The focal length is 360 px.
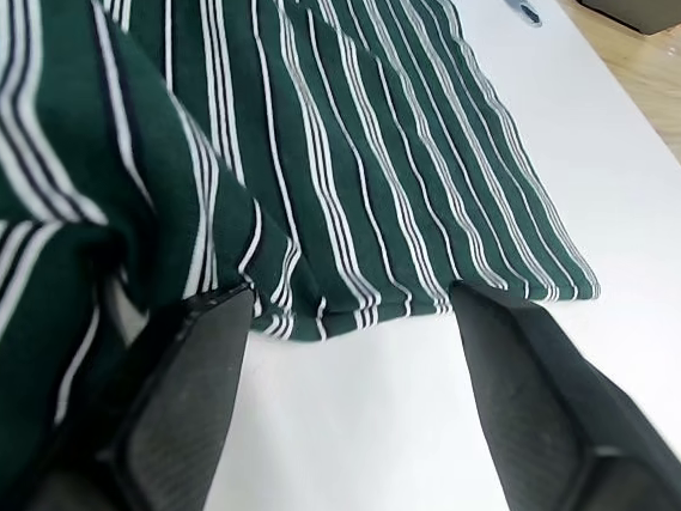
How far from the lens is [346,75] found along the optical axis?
213 millimetres

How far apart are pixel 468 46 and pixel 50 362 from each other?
33.4cm

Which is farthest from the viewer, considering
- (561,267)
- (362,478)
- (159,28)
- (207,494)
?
(561,267)

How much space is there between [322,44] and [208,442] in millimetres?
213

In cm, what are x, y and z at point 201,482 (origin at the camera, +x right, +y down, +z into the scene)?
(-2.7, 4.5, 6.9)

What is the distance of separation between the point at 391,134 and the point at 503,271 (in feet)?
0.319

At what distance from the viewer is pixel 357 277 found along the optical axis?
0.478 feet

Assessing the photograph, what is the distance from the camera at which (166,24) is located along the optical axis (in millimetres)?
161

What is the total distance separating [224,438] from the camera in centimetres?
7.9

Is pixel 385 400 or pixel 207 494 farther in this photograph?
pixel 385 400

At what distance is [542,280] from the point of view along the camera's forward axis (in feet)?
0.671

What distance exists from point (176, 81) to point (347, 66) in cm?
10.5

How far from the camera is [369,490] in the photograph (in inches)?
4.35

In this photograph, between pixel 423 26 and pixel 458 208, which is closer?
pixel 458 208

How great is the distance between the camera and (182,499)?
6.3 cm

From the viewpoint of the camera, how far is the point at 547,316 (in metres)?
0.068

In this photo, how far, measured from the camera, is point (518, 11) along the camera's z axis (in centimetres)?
38.6

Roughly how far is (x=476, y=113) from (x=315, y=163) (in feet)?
0.512

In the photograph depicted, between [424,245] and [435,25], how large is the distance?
212 millimetres

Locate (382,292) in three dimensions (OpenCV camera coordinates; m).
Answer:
(0.017, 0.015, 0.147)

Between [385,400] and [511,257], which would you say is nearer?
[385,400]

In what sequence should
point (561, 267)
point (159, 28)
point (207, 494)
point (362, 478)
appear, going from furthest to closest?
point (561, 267), point (159, 28), point (362, 478), point (207, 494)

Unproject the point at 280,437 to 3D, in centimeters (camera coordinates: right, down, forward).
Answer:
(-1.8, 5.6, 10.8)
